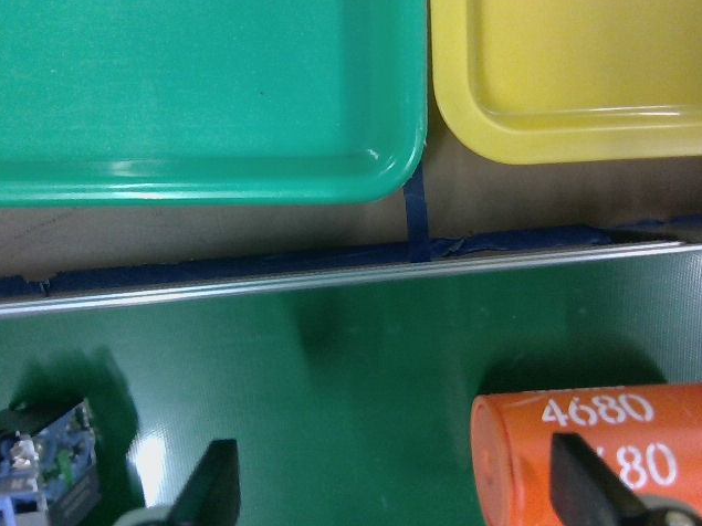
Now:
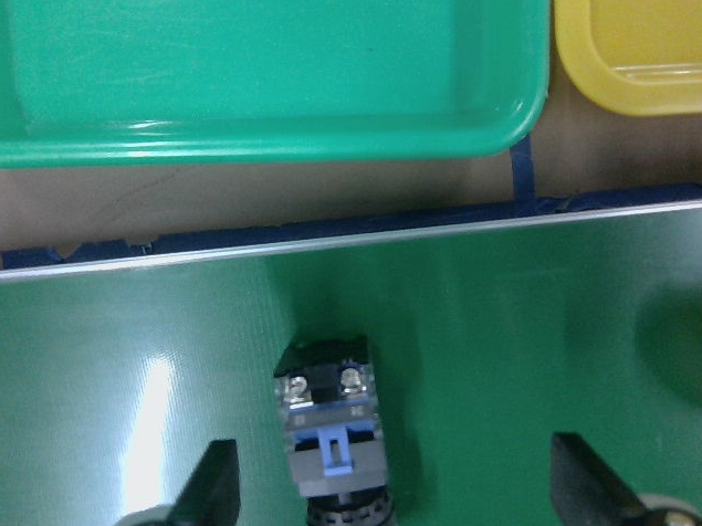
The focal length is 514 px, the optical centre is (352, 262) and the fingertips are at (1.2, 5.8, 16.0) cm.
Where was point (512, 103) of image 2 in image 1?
[393, 151]
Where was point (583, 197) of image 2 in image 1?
[476, 238]
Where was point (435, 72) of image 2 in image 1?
[326, 115]
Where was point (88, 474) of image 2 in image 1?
out of view
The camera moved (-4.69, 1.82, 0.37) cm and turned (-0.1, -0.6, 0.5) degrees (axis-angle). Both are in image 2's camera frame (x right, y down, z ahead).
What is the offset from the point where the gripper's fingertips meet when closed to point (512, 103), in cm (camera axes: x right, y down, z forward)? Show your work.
In image 1: (393, 151)
Lens distortion: small
With the camera's turn undone = (393, 151) rotated by (0.1, 0.6, -0.5) degrees = (397, 150)
Parallax in x = 397 - 512 = -115 px
Pixels from centre = 397 - 352 = 45 px
Depth = (focal length · move right - pixels from centre · move ahead) / parallax = (514 · (-4.69) - 45 · 0.37) / (-115) = (-2410.66 - 16.65) / (-115) = -2427.31 / (-115) = 21.1 cm
Right of the camera = (x - centre x) · depth / focal length = (512 - 352) · 21.1 / 514 = 6.6 cm
Down from the camera = (y - centre y) · depth / focal length = (103 - 262) · 21.1 / 514 = -6.5 cm
From the fingertips = (right, down, depth) - fingertips = (6.6, -6.5, 21.1) - (1.2, 5.8, 16.0) = (5.4, -12.3, 5.1) cm
Between the fingers? no
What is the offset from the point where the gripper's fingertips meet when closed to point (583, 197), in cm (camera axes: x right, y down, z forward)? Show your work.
In image 1: (476, 238)
Lens distortion: small
With the camera's turn undone = (476, 238) rotated by (0.1, 0.6, -0.5) degrees = (482, 236)
Parallax in x = 482 - 583 = -101 px
Pixels from centre = 482 - 352 = 130 px
Depth = (focal length · move right - pixels from centre · move ahead) / parallax = (514 · (-4.69) - 130 · 0.37) / (-101) = (-2410.66 - 48.1) / (-101) = -2458.76 / (-101) = 24.3 cm
Right of the camera = (x - centre x) · depth / focal length = (583 - 352) · 24.3 / 514 = 10.9 cm
Down from the camera = (y - centre y) · depth / focal length = (197 - 262) · 24.3 / 514 = -3.1 cm
From the fingertips = (right, down, depth) - fingertips = (10.9, -3.1, 24.3) - (1.2, 5.8, 16.0) = (9.7, -8.9, 8.3) cm
Between the fingers? no
